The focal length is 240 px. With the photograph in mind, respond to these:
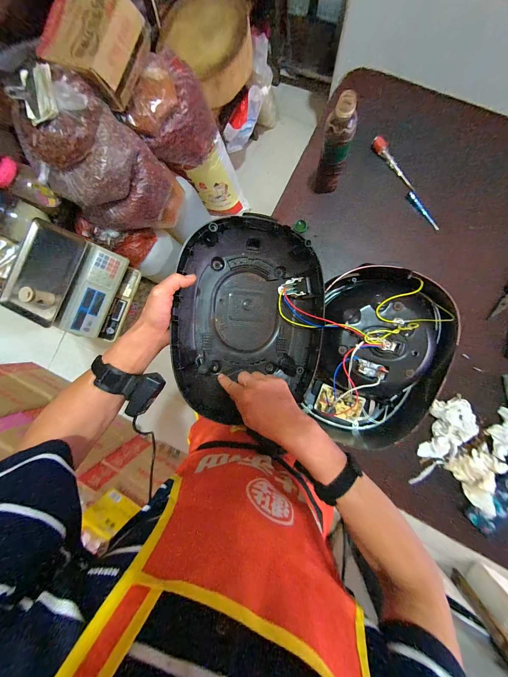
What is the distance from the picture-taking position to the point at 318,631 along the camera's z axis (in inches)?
8.01

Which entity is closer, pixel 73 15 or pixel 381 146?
pixel 381 146

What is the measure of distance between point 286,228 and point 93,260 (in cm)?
77.1

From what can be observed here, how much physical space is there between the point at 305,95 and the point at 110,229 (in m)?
1.38

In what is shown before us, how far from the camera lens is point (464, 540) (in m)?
0.56

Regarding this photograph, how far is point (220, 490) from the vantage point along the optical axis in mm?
307

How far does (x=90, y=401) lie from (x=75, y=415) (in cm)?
2.4

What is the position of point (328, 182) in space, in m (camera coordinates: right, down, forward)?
(0.181, -0.380, 0.587)

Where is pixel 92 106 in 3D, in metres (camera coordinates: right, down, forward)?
(-0.469, -0.673, 0.700)

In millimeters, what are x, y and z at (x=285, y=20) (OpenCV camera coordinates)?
(156, -1576, 1195)

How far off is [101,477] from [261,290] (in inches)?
46.90

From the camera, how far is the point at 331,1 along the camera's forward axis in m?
1.11

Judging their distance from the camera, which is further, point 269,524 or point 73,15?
point 73,15

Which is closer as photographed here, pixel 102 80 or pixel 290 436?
pixel 290 436

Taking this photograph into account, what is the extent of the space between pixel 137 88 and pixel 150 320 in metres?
0.91

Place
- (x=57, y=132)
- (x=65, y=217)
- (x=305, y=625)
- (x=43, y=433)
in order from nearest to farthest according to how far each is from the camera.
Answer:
(x=305, y=625)
(x=43, y=433)
(x=57, y=132)
(x=65, y=217)

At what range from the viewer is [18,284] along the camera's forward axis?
850 millimetres

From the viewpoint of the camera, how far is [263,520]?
10.74 inches

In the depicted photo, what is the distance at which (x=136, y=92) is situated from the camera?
0.78 metres

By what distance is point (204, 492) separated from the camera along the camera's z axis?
11.90 inches

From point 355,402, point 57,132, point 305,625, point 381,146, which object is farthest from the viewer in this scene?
point 57,132

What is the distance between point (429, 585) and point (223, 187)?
1.42 meters

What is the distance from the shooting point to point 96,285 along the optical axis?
880 millimetres
